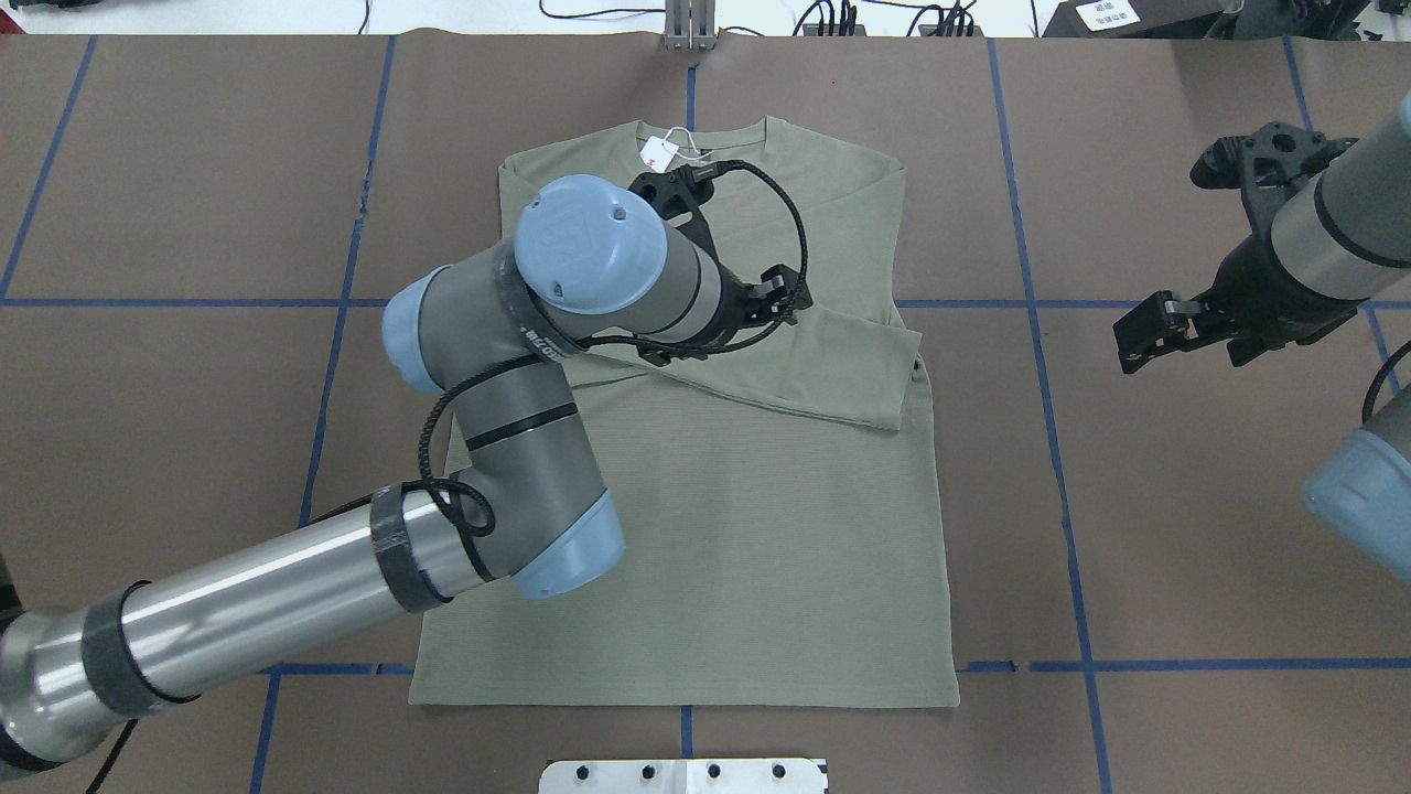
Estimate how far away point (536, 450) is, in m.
0.476
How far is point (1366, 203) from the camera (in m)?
0.411
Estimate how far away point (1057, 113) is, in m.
0.996
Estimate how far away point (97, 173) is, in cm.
94.5
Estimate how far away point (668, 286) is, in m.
0.474
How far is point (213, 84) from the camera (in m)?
1.000
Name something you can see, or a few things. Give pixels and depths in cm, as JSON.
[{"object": "aluminium frame post", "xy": [689, 24], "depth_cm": 99.1}]
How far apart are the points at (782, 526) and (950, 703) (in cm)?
23.1
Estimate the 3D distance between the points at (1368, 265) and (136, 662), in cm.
73.6
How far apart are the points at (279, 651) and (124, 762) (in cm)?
41.4
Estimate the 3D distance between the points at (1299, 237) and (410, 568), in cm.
56.5
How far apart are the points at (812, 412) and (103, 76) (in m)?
1.023
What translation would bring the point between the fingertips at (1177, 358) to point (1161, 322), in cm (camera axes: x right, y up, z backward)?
-6.8, 2.1, 9.2
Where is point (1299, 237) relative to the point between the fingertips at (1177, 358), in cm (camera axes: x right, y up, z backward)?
-3.9, 6.3, 18.2
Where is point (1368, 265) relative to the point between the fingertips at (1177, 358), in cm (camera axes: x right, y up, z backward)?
-1.8, 4.3, 20.6
